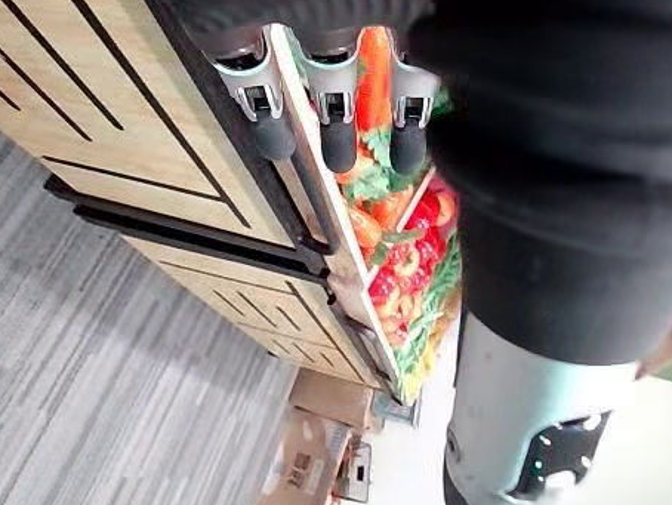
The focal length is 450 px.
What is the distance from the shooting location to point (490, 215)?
7.3cm

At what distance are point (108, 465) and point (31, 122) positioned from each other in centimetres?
84.0

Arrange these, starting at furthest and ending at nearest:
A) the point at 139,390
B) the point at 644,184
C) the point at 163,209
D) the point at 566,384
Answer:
the point at 139,390 → the point at 163,209 → the point at 566,384 → the point at 644,184

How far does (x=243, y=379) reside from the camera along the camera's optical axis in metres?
1.630

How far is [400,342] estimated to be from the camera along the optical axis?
39.68 inches

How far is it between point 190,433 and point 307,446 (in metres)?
0.747

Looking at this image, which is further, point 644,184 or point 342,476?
point 342,476

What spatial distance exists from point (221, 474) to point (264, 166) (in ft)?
4.822

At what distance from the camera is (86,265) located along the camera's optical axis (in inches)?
38.43

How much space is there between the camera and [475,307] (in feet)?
0.298

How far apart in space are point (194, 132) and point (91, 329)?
2.288ft

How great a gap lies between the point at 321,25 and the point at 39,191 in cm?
93.5

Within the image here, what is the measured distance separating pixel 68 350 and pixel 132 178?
470 millimetres

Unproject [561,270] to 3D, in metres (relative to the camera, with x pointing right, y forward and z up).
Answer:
(0.037, 0.070, -0.003)

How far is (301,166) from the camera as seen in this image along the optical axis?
0.467 m

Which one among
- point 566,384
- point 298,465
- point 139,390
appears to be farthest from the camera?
point 298,465

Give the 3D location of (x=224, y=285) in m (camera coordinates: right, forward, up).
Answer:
(-0.241, 1.015, -0.073)

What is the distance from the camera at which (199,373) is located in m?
1.390

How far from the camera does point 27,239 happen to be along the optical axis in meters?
0.862

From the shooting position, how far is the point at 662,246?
6.1cm

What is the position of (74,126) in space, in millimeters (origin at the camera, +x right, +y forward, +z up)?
(-329, 624, 159)

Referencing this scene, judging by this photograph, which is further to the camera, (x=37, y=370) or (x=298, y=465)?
(x=298, y=465)

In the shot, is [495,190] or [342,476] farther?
[342,476]
